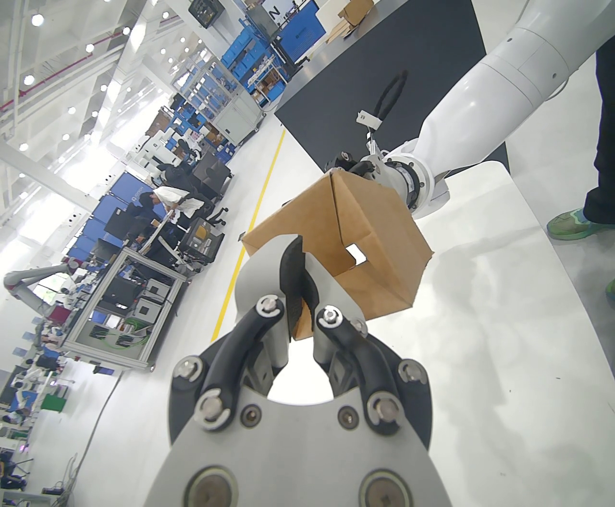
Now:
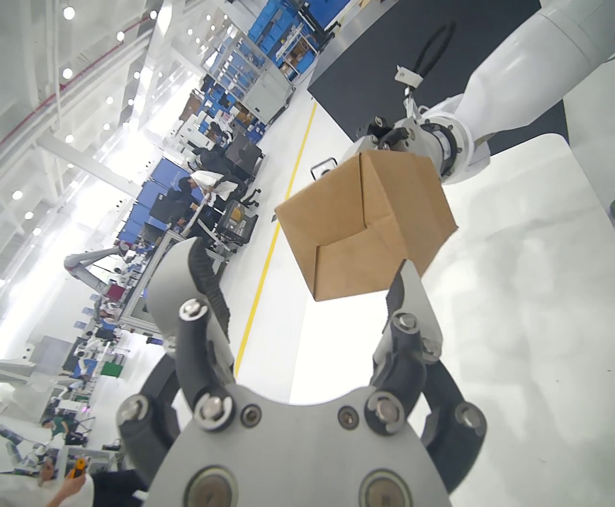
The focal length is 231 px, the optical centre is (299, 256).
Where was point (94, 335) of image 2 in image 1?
[35, 363]
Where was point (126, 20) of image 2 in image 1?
[97, 33]
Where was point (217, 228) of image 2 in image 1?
[180, 246]
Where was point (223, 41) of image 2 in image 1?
[196, 63]
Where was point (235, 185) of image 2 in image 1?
[201, 203]
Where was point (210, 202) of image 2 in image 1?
[173, 219]
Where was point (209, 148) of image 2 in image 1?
[175, 164]
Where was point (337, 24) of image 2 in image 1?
[306, 59]
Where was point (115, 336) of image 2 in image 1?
[58, 365]
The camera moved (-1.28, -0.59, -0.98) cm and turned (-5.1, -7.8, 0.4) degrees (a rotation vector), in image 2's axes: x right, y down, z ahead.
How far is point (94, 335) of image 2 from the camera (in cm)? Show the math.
In image 1: (35, 363)
Lens distortion: too large to triangulate
Depth: about 511.7 cm
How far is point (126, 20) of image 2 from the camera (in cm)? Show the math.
In image 1: (97, 33)
Lens distortion: too large to triangulate
Depth: about 446.4 cm
